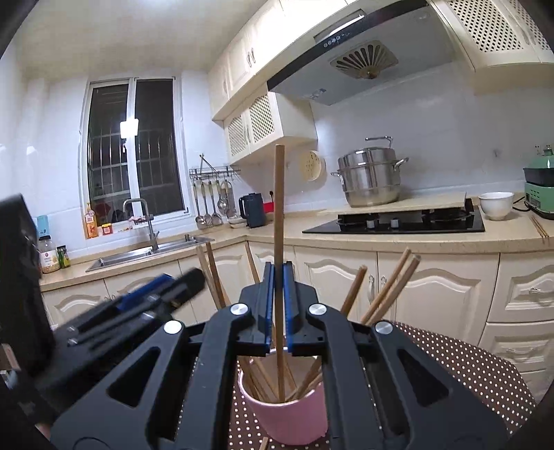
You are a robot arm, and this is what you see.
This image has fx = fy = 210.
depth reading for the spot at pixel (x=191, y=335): 6.7 cm.
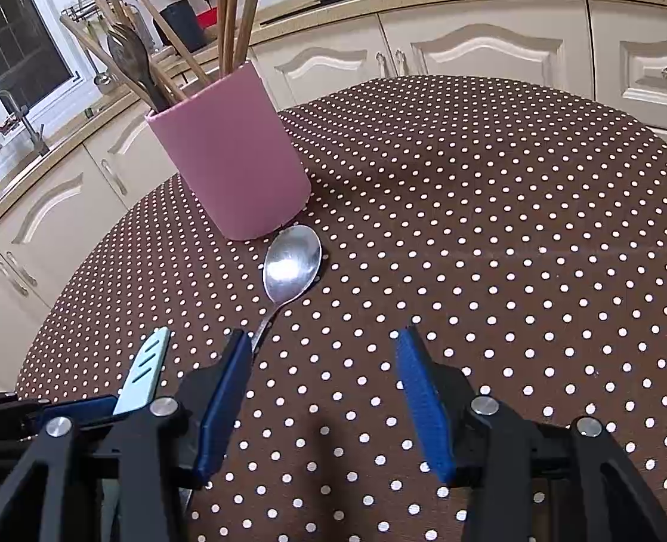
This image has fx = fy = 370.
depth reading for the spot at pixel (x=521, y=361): 13.0 cm.
